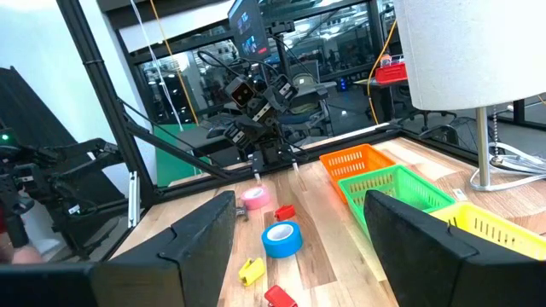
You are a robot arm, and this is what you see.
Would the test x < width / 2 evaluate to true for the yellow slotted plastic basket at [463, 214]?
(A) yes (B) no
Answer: (B) no
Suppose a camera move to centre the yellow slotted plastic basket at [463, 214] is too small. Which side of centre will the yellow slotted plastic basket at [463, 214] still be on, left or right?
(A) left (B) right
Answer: (B) right
